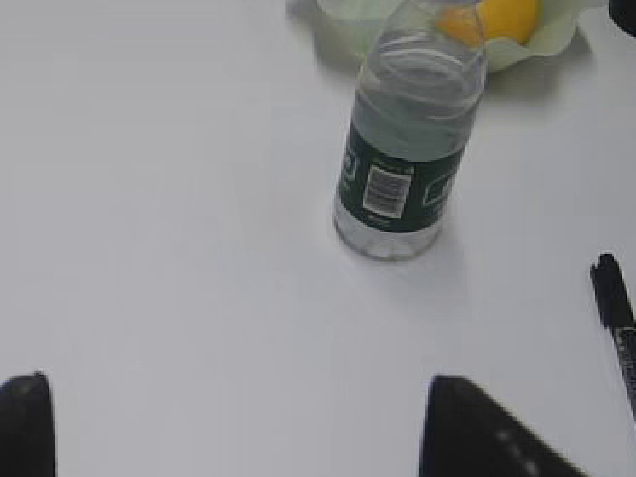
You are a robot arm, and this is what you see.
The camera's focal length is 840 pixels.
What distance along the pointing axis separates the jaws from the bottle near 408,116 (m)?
That'd be 0.276 meters.
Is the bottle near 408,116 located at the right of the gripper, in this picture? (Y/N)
Y
